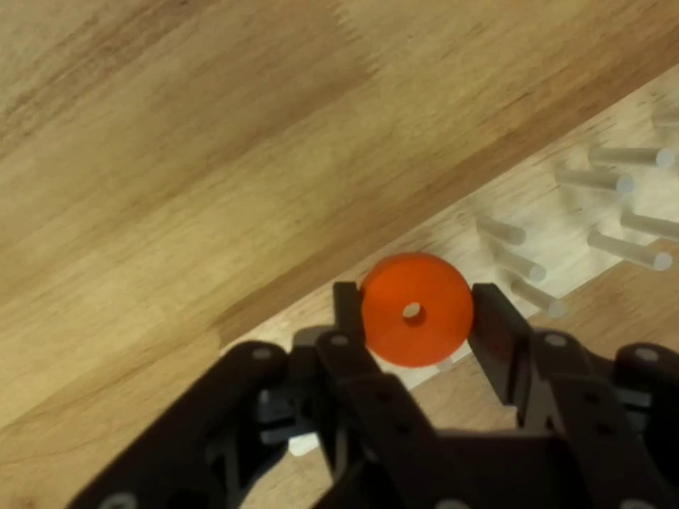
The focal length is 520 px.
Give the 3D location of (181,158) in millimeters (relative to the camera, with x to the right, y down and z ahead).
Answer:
(-57, -35, 185)

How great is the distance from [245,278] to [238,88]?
0.069m

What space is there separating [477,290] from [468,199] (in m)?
0.041

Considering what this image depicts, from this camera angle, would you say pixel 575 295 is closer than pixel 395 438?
No

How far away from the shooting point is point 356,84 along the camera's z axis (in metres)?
0.188

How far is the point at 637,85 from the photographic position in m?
0.200

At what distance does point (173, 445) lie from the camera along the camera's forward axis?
3.50 inches

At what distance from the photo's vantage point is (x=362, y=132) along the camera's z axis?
0.191 metres

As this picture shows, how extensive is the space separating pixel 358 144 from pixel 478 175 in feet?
0.156

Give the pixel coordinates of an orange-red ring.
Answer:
(392, 333)

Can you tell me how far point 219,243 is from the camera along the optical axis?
19.3 cm

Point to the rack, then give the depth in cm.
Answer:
(563,218), 19.5 cm

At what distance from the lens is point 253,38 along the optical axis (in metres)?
0.181

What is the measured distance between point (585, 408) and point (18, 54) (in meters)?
0.196

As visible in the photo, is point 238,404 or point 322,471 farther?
point 322,471

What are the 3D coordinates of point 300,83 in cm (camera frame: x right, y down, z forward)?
(-1.4, -6.1, 18.5)

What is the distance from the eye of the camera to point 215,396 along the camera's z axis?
10.2cm

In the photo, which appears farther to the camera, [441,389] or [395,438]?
[441,389]

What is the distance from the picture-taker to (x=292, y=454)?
0.701ft
